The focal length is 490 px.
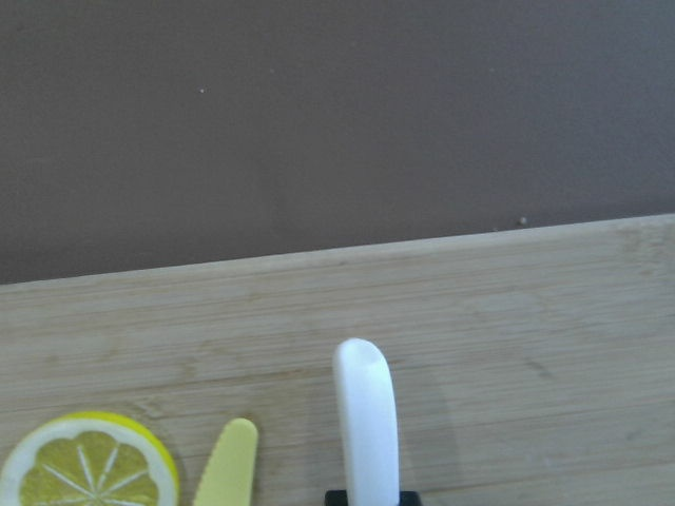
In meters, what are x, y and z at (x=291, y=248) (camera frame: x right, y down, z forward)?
(-0.017, -0.003, 0.177)

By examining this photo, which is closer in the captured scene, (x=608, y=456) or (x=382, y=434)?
(x=382, y=434)

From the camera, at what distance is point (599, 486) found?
0.17 meters

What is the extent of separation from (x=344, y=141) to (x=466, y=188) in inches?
1.87

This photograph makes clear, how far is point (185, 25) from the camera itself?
0.17 meters

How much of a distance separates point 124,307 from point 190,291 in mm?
22

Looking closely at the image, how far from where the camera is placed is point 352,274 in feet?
0.53

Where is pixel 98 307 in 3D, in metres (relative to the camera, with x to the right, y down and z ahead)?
(-0.078, 0.017, 0.159)

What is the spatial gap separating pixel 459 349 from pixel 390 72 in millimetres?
100

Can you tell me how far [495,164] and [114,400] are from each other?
0.506 feet

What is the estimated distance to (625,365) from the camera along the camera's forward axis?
0.17 metres

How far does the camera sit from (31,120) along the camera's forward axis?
0.560 ft

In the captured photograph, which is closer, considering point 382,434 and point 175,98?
point 382,434

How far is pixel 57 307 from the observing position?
0.16 m

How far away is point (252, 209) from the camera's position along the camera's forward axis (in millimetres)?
176

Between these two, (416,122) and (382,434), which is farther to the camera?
(416,122)

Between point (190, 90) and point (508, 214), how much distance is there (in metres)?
0.12

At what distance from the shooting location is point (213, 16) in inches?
6.71

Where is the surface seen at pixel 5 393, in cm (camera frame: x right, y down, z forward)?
(-10.8, 4.5, 15.9)

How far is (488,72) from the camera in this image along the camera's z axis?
176mm

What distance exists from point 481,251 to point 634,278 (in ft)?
0.17
